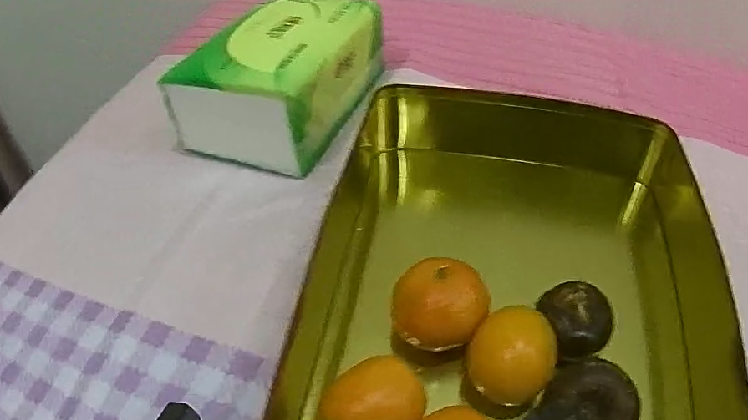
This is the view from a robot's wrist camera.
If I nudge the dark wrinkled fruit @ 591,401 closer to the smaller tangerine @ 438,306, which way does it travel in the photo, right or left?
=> left
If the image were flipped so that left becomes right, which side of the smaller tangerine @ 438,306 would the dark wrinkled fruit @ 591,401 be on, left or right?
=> left
